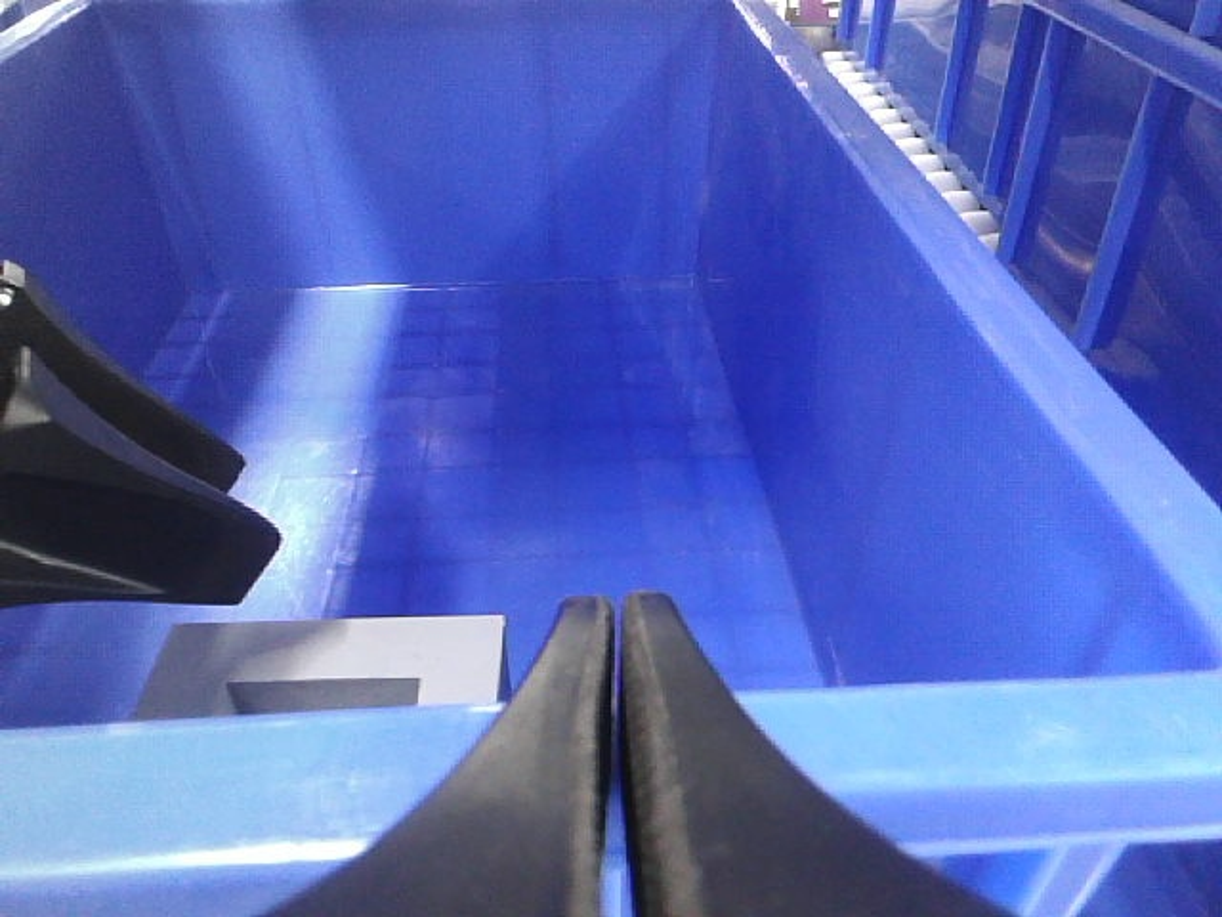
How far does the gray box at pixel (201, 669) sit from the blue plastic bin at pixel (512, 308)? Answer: My estimate is 33.8 cm.
